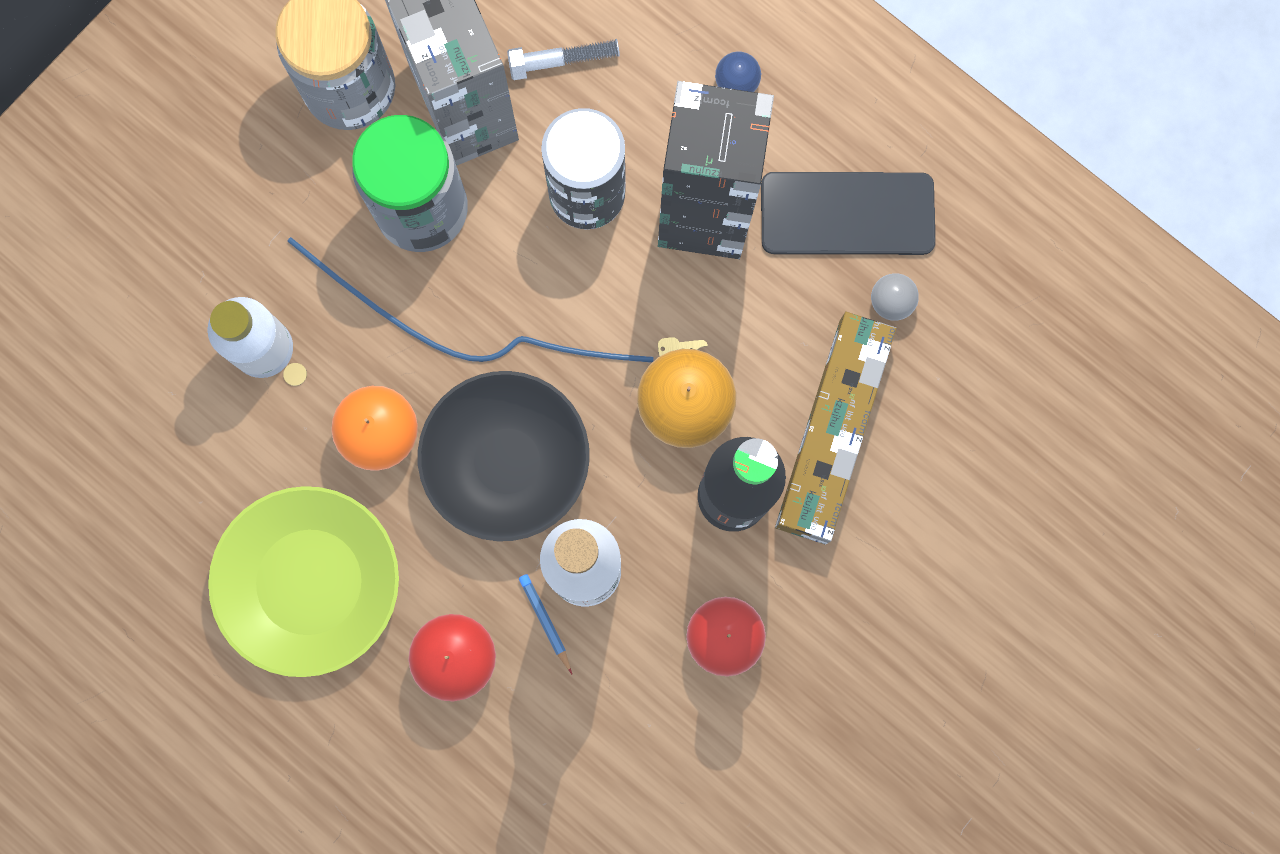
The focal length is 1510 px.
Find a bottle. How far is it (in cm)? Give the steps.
Location: (581, 562)
Edges: (540, 562), (620, 562)
Apparent span = 620 − 540 = 80 px
Actual span ≈ 5.8 cm
Distance = focal length × actual span ÷ apparent span = 1510 × 5.8 ÷ 80 = 109.5 cm
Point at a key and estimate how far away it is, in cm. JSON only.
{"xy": [677, 345], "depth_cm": 128.2}
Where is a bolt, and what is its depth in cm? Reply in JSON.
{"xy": [557, 57], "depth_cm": 130.4}
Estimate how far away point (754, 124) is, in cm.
109.9
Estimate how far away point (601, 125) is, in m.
1.188
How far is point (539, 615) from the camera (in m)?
1.242
